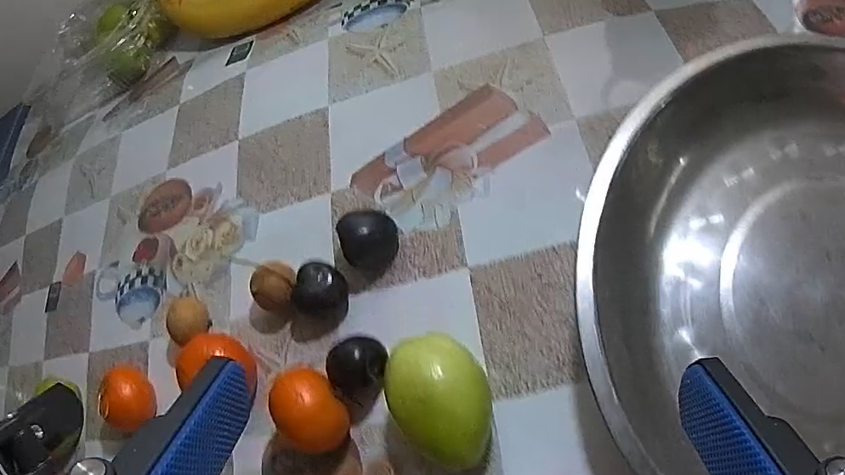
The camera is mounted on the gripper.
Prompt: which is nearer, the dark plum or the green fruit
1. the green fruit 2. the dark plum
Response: 1

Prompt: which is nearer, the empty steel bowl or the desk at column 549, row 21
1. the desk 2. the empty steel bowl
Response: 2

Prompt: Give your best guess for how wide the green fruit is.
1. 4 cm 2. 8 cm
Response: 1

